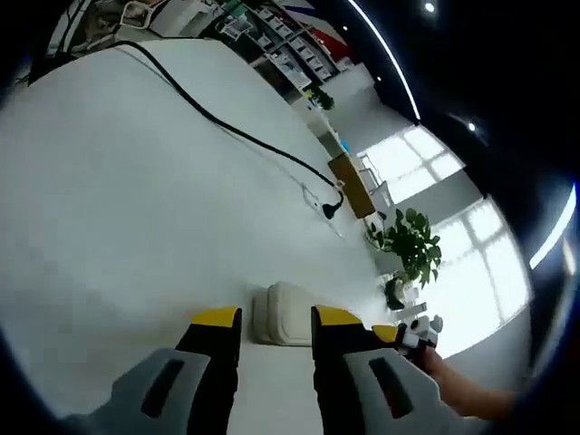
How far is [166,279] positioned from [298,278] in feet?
0.51

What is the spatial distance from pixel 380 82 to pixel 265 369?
201.11 inches

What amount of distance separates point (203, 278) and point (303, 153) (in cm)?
40.5

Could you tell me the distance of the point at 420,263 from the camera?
0.75 meters

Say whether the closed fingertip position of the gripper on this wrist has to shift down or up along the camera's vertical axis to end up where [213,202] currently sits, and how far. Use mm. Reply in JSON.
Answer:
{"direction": "up", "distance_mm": 66}

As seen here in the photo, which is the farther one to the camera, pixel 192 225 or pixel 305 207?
pixel 305 207

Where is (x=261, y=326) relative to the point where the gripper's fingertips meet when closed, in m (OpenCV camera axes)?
(-0.017, 0.037, 0.014)

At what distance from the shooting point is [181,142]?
155mm

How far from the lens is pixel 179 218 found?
0.13 m

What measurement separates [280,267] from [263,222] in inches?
2.11

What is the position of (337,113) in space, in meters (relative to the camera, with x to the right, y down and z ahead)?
(1.224, -2.509, 3.923)

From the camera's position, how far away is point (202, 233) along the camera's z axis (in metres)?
0.14

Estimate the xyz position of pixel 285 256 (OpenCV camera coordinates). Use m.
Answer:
(0.000, 0.043, 0.221)

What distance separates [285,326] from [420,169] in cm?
358.1

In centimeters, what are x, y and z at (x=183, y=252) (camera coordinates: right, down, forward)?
(-7.2, 2.3, 12.1)

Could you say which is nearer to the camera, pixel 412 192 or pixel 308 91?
pixel 308 91

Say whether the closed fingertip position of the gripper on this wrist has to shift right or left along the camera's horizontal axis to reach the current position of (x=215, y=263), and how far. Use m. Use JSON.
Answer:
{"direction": "left", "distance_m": 0.053}

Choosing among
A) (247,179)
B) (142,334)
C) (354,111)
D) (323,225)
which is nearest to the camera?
(142,334)

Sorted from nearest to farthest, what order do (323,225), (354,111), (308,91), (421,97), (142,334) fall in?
1. (142,334)
2. (323,225)
3. (308,91)
4. (421,97)
5. (354,111)

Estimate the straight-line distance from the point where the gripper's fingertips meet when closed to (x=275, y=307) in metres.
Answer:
0.03

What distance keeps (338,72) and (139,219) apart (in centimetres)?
454.2

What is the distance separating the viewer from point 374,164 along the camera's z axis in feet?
10.90

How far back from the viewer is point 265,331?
0.14 meters

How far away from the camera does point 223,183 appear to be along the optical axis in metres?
0.18

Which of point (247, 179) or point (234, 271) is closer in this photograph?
point (234, 271)

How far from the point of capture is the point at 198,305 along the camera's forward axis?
0.369 feet

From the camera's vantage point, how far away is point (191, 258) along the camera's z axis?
0.12 meters
